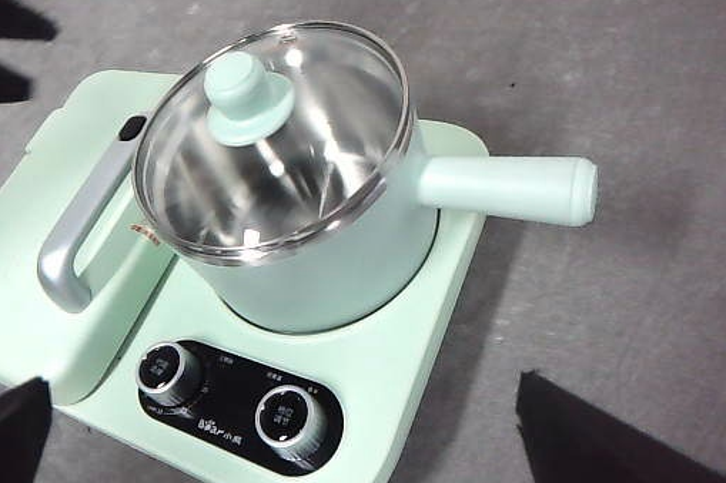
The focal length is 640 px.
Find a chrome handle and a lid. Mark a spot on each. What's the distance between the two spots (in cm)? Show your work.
Chrome handle: at (59, 278), depth ≈ 38.5 cm
Lid: at (270, 144), depth ≈ 32.8 cm
Difference across the image ≈ 14.6 cm
Depth difference = 38.5 - 32.8 = 5.7 cm
Distance = √(difference across the image² + depth difference²) = √(14.6² + 5.7²) = 15.7 cm
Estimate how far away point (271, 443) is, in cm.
32.4
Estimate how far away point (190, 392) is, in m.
0.371
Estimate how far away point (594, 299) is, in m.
0.381
